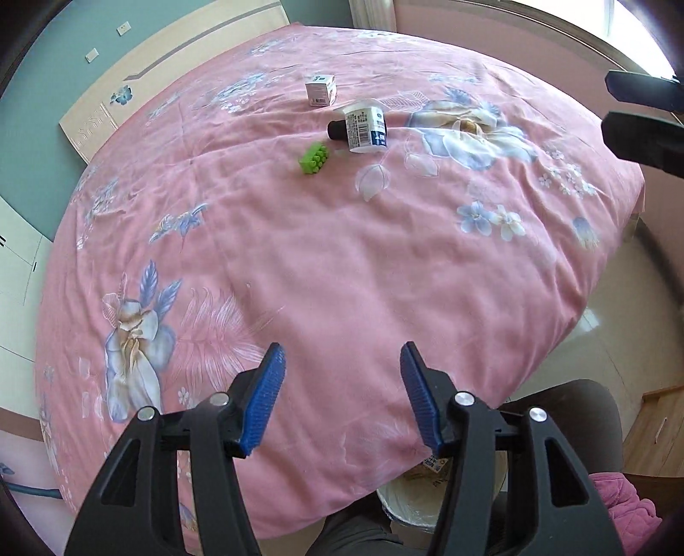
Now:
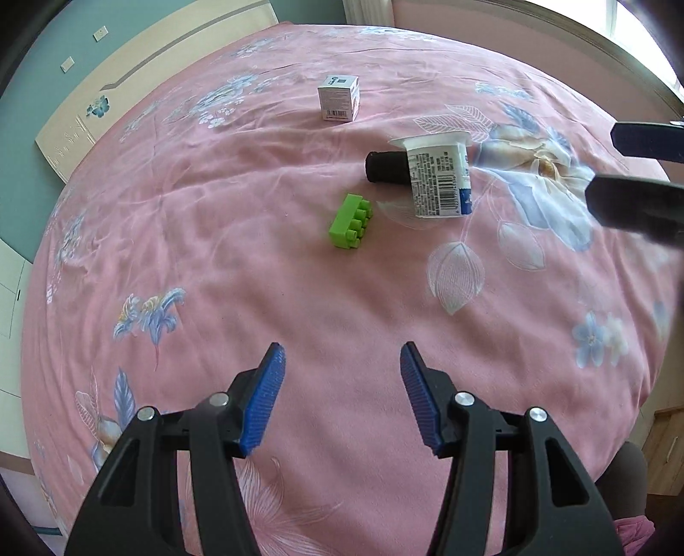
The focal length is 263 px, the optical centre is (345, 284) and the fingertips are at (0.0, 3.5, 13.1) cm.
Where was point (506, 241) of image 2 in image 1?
[410, 162]
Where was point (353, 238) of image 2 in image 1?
[314, 166]
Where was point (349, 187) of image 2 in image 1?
[318, 143]
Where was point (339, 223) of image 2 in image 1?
[306, 158]
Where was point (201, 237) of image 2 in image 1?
[223, 176]
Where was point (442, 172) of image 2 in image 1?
[360, 122]
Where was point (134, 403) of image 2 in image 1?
[157, 281]
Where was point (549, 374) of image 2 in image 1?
[434, 231]
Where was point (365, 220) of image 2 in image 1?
[323, 157]
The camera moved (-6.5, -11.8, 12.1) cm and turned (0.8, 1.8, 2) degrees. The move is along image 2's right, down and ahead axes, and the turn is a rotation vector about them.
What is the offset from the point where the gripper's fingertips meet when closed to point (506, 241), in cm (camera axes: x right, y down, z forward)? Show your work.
Match in image 1: (410, 162)
Lens distortion: too large to triangulate
Estimated depth ≈ 18.6 cm
Right of the camera ≈ 13.4 cm
Down from the camera ≈ -3.6 cm
From the fingertips = (right, down, depth) - fingertips = (13.4, -3.6, 18.6) - (0.0, 3.5, 13.1) = (13.4, -7.1, 5.5) cm
If I closed now, would that point be between the fingertips? no
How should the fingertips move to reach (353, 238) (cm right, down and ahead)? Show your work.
Match in image 1: (314, 166)
Lens distortion: too large to triangulate
Estimated depth ≈ 20.7 cm
Right of the camera = (x - centre x) * depth / focal length = (353 - 345) * 20.7 / 263 = 0.6 cm
Down from the camera = (y - centre y) * depth / focal length = (238 - 284) * 20.7 / 263 = -3.6 cm
From the fingertips = (right, down, depth) - fingertips = (0.6, -3.6, 20.7) - (0.0, 3.5, 13.1) = (0.6, -7.1, 7.6) cm
If I closed now, would that point be between the fingertips? no
